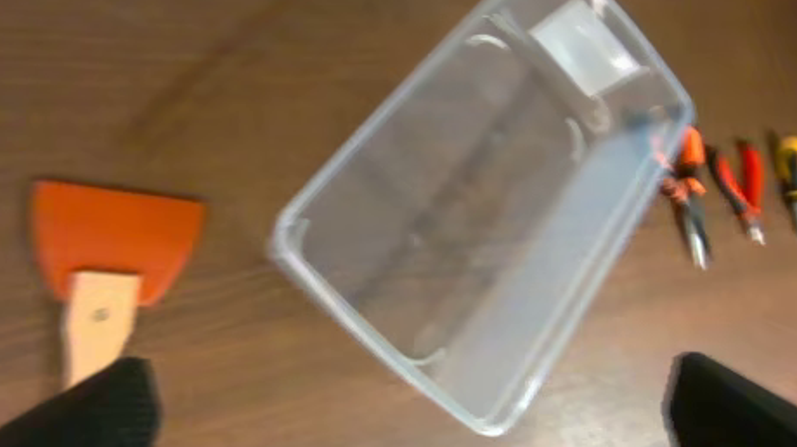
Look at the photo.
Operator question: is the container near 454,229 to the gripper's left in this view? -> No
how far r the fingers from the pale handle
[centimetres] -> 30.0 centimeters
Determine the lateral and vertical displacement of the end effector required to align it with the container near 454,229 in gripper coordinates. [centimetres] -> 3.1 centimeters to the right and 15.9 centimeters down
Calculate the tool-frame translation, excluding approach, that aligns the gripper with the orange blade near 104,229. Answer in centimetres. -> 19.2 centimeters to the left and 10.4 centimeters down
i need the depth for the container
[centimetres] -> 45.5 centimeters
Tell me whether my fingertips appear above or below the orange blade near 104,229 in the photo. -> Below
